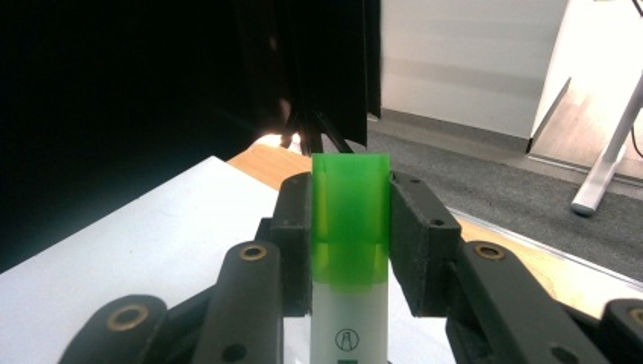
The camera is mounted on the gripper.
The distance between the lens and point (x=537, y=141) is 151.9cm.
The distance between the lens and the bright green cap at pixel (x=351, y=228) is 9.4cm.
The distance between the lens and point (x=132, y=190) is 108.6cm.
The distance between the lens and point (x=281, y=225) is 7.6cm.
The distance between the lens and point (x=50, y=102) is 84.8cm.
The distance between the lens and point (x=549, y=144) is 149.5cm.
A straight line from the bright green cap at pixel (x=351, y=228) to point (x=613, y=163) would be 164.6cm long.
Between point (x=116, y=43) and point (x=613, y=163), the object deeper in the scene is point (x=613, y=163).
